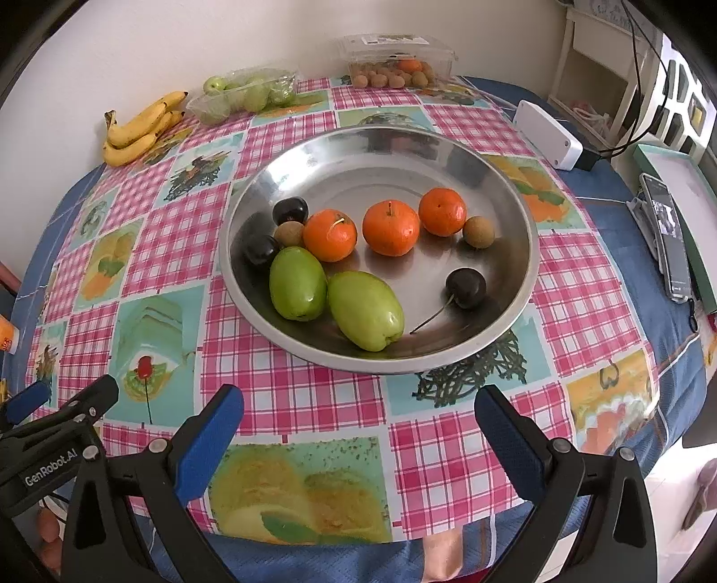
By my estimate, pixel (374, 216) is 6.9in from the camera.
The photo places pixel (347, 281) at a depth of 6.1in.
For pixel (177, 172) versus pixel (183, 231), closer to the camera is pixel (183, 231).
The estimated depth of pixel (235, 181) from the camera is 9.9in.
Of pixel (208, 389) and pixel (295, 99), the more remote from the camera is pixel (295, 99).
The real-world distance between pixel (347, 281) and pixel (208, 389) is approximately 4.7in.
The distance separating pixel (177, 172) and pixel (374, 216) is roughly 12.0in.
